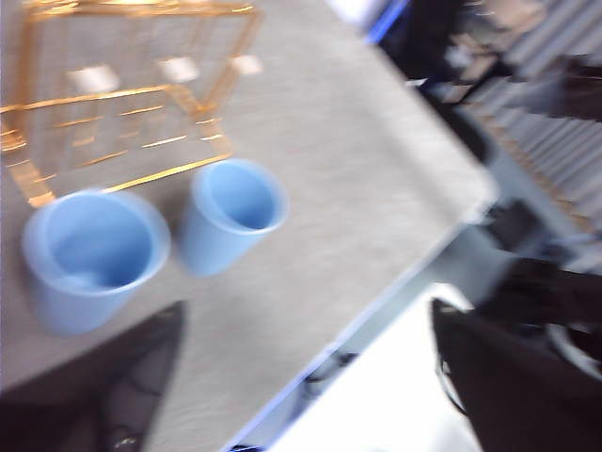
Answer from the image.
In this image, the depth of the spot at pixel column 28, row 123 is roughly 443 millimetres.
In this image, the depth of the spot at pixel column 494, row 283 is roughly 577 millimetres.
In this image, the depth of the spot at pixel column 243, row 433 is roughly 377 millimetres.
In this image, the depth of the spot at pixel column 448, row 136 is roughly 933 millimetres.
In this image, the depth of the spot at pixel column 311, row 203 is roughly 590 millimetres.
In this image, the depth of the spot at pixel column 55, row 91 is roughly 482 millimetres.
